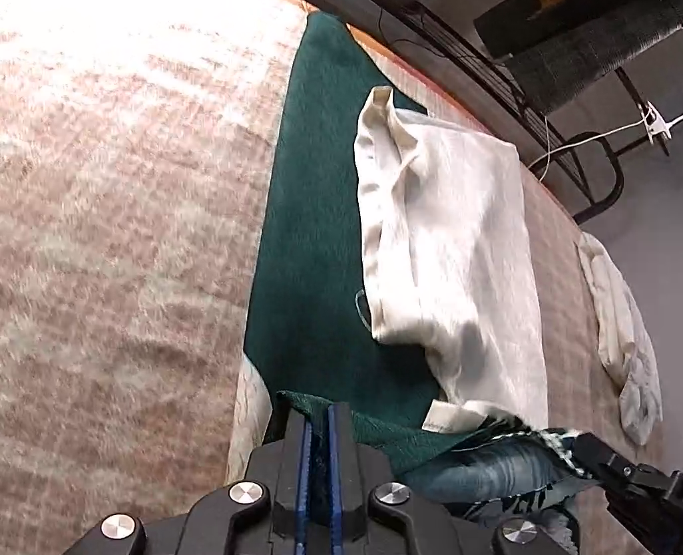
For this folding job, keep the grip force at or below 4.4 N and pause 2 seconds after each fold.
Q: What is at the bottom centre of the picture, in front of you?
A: It is a black gripper with two blue-lined jaws.
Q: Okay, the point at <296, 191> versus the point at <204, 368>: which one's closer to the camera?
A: The point at <204, 368>
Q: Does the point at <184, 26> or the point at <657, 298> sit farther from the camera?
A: The point at <657, 298>
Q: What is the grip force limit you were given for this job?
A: The grip force limit is 4.4 N.
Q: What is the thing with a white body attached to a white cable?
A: It looks like a white plug or power adapter on a cord.
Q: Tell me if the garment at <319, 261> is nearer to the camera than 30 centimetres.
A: Yes
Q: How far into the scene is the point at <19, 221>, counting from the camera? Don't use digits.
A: Thirteen centimetres
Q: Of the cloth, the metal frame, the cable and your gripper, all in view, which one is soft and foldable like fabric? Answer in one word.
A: Cloth
